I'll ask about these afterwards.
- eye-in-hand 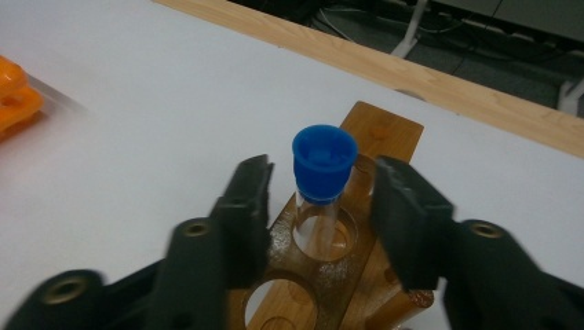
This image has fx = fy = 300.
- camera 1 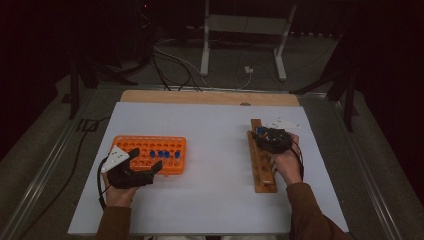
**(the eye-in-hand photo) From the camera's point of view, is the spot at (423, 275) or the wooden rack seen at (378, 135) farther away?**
The wooden rack seen at (378, 135)

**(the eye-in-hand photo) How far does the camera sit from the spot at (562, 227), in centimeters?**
20.9 centimetres

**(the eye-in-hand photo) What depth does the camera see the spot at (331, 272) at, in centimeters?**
9.6 centimetres

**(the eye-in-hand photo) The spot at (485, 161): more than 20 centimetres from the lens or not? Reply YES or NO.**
YES

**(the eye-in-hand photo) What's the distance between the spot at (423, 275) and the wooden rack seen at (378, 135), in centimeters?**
7.6 centimetres

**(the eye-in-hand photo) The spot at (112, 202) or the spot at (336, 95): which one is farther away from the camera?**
The spot at (336, 95)

